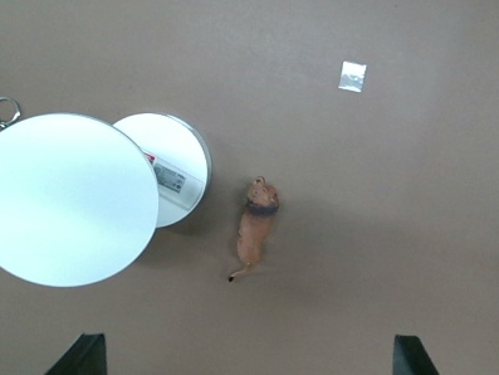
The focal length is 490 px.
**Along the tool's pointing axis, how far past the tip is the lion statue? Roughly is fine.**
About 14 in

